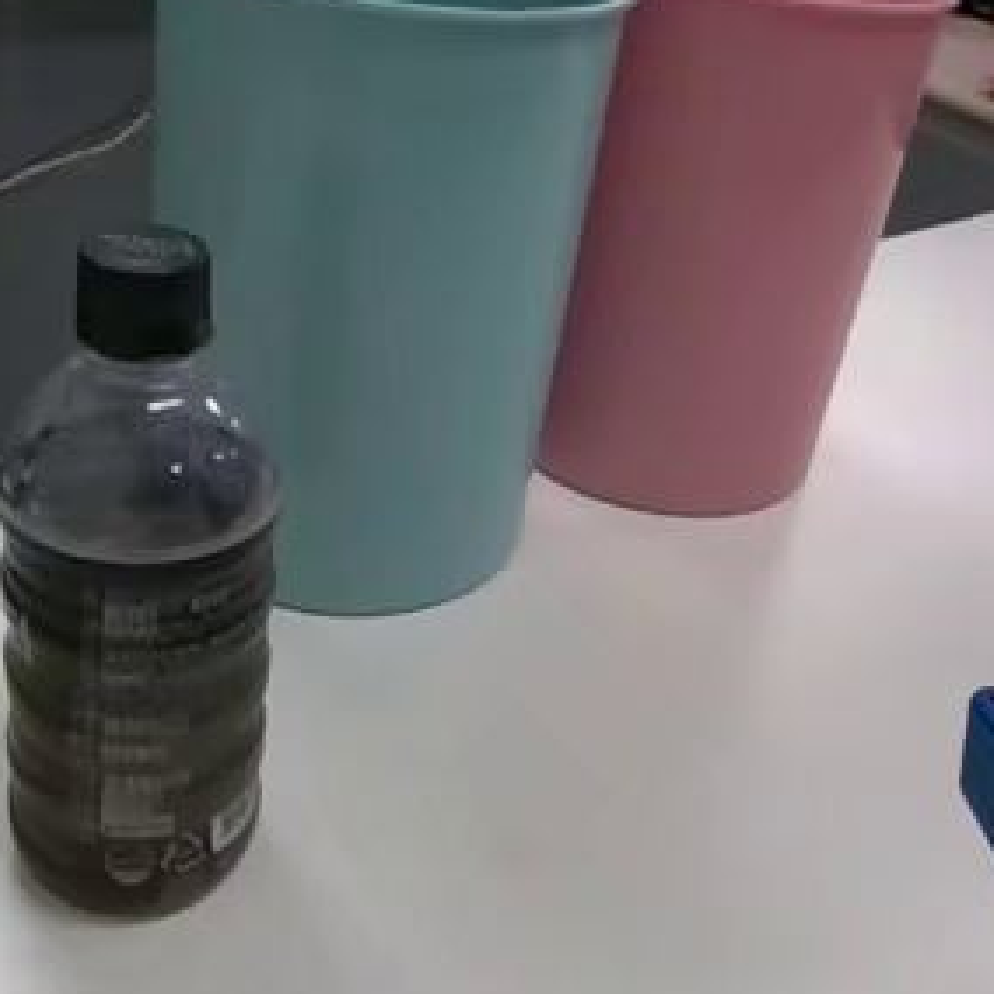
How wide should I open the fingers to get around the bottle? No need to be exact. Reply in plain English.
It's about 7 cm across.
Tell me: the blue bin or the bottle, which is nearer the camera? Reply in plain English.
The bottle is nearer.
